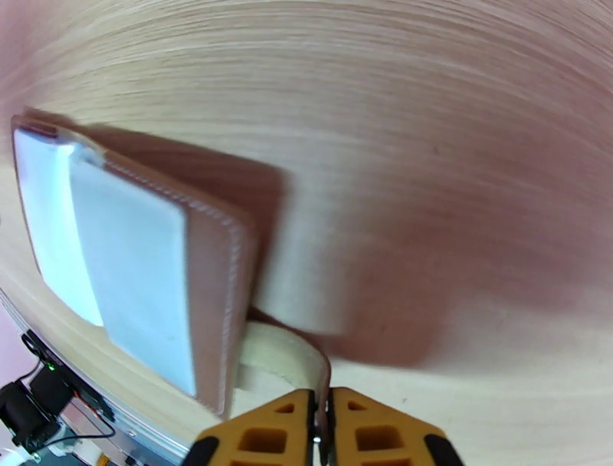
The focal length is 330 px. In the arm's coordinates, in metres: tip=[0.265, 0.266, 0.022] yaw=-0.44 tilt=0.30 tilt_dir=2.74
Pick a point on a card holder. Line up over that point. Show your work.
Card holder: at (148, 256)
Going straight down, the gripper lands at: (336, 368)
Error right in the image: about -0.051 m
Error up in the image: about 0.043 m
Image right, in the arm's axes = (cos(yaw), sin(yaw)) = (cos(-0.44), sin(-0.44)) = (0.905, -0.426)
Image up, in the arm's axes = (-sin(yaw), cos(yaw)) = (0.426, 0.905)
Move = error right * image right + error up * image up = -0.051 * (0.905, -0.426) + 0.043 * (0.426, 0.905) = (-0.028, 0.061) m
New position = tip + move = (0.265, 0.266) + (-0.028, 0.061) = (0.237, 0.327) m
Distance to move = sqrt((-0.028)^2 + 0.061^2) = 0.067 m
Lined up to begin with (within 0.02 m)? 0.067 >= 0.02, so no
